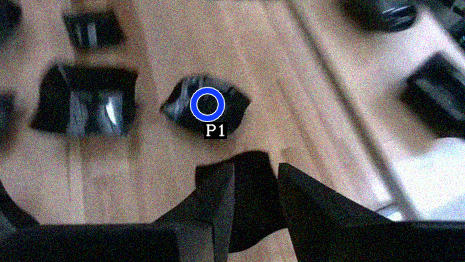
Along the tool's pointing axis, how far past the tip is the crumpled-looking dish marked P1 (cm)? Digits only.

17.9

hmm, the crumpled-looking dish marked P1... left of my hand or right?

left

